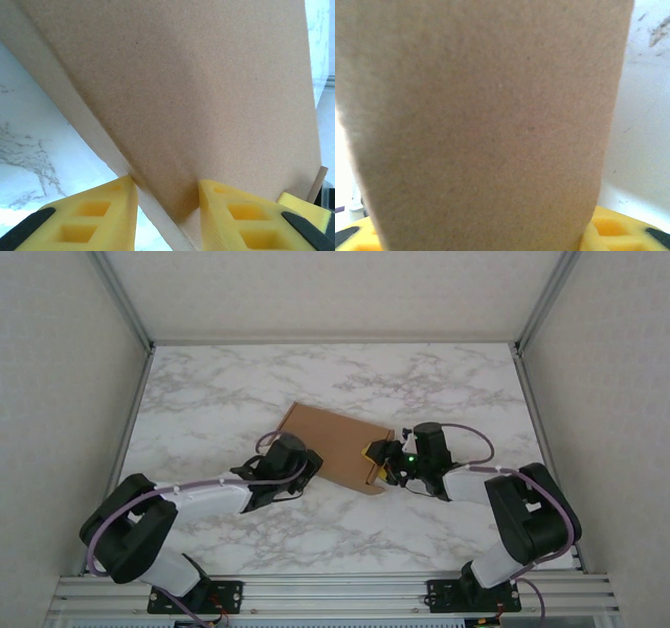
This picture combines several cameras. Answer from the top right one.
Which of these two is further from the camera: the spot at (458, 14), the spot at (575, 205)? spot at (575, 205)
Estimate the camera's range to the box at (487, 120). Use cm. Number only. 4.9
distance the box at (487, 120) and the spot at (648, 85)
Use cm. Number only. 7.0
